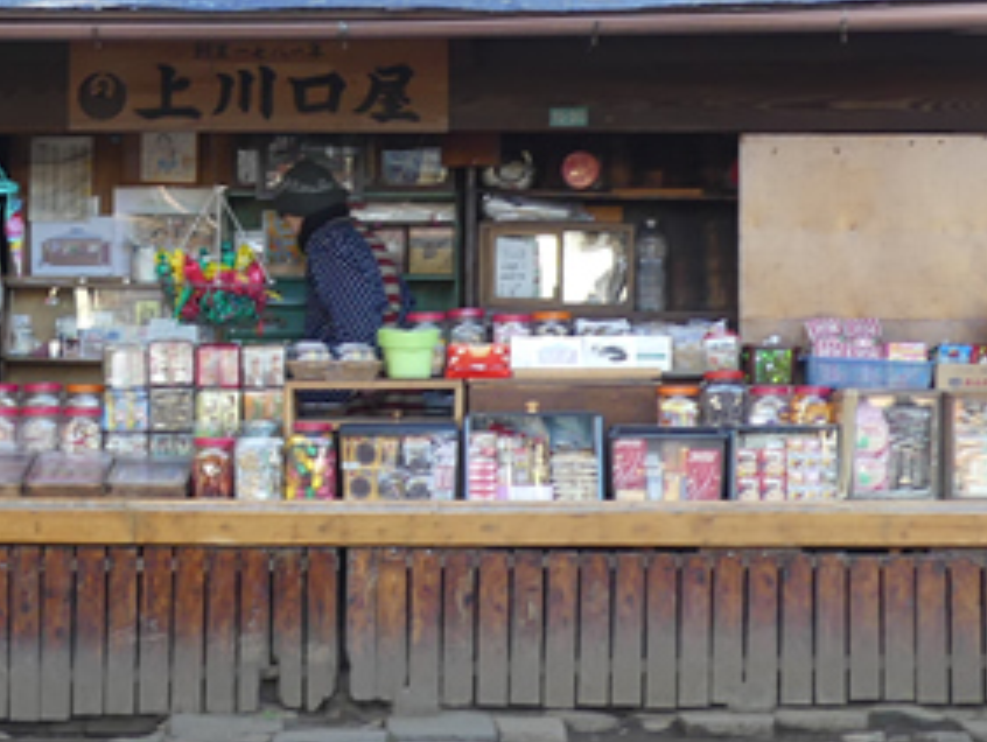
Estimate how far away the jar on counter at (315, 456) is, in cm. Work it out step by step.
Endpoints: (311, 422), (311, 500)
Real size: about 33.5 cm
Size in pixels = 500 - 422 = 78 px
Focal length: about 2200 px
Distance = focal length * real size / size in pixels = 2200 * 33.5 / 78 = 944.9 cm
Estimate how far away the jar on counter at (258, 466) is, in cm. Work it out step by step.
Endpoints: (258, 422), (258, 501)
Real size: about 33.8 cm
Size in pixels = 501 - 422 = 79 px
Distance = focal length * real size / size in pixels = 2200 * 33.8 / 79 = 941.3 cm
